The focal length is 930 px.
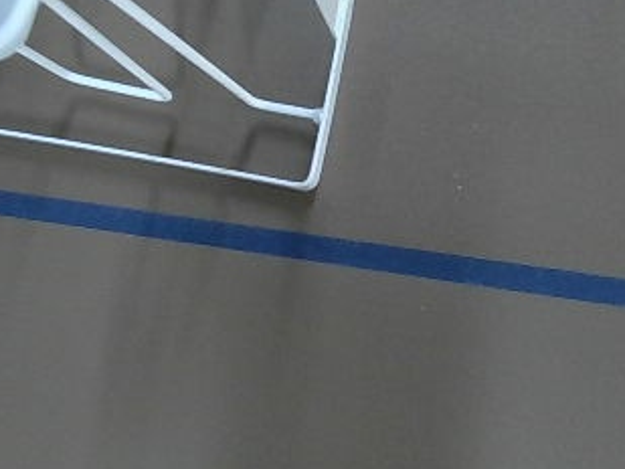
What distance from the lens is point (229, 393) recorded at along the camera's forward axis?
0.348 m

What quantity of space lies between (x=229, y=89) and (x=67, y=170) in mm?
71

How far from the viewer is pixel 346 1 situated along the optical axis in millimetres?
335

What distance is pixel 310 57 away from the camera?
0.347 metres

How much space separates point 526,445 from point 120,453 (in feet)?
0.491

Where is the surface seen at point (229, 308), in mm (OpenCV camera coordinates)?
(-31, 28, 349)

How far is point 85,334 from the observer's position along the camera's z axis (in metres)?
0.357

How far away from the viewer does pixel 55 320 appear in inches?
14.15

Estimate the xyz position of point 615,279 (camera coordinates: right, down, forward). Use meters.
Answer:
(0.105, 0.016, 0.328)

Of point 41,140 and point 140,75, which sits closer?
point 140,75

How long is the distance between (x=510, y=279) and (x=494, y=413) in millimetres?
47

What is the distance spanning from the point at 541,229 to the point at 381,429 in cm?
9.2

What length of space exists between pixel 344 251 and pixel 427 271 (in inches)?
1.22

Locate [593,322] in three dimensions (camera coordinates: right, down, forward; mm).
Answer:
(98, 31, 329)

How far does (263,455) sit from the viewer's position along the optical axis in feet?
1.132

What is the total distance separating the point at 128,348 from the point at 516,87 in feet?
0.568

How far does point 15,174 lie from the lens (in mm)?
364

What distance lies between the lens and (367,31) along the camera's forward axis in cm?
34.4

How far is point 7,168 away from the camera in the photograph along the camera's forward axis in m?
0.365

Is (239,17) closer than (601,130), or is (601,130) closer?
(601,130)
